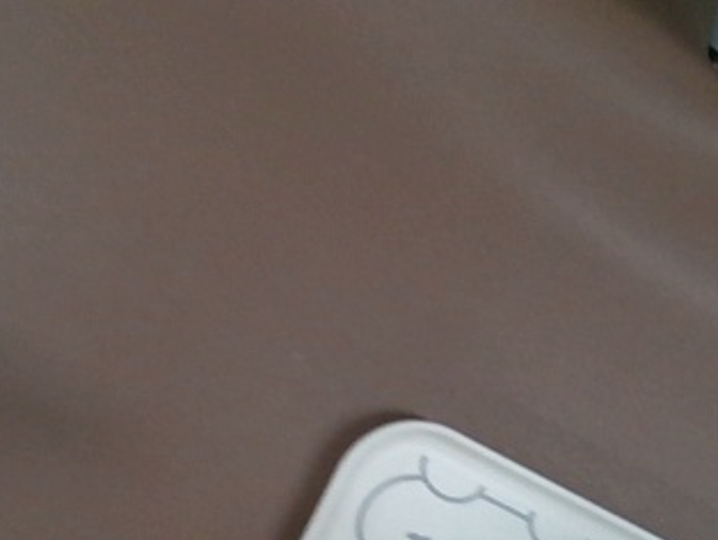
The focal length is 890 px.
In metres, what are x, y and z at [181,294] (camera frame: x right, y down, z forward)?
(-0.069, 0.009, 0.339)

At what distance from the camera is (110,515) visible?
32.4cm

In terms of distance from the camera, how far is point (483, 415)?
35.8 cm

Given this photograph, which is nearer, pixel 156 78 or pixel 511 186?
pixel 156 78

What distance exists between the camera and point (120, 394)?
0.33 metres

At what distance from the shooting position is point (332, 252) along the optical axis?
13.89 inches

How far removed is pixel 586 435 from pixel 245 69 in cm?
20.0

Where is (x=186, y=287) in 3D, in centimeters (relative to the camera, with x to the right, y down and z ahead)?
(-6.7, 0.7, 34.0)

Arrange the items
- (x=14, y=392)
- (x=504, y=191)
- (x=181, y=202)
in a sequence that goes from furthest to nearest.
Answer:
(x=504, y=191)
(x=181, y=202)
(x=14, y=392)

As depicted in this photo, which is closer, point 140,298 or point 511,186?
point 140,298

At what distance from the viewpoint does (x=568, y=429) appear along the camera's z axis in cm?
36.4

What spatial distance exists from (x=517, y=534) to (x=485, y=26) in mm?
205

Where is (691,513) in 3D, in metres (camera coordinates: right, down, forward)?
(0.137, 0.101, 0.371)

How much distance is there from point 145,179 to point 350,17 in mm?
105

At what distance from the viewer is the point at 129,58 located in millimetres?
345

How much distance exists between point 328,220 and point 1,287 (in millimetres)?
128

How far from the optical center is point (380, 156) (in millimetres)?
361

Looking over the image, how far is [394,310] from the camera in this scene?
35.5 centimetres

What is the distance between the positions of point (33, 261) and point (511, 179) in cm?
19.2

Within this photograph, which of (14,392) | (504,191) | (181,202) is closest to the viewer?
(14,392)

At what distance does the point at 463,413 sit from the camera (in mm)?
356

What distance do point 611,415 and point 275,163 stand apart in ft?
0.56

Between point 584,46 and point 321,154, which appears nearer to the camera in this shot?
point 321,154
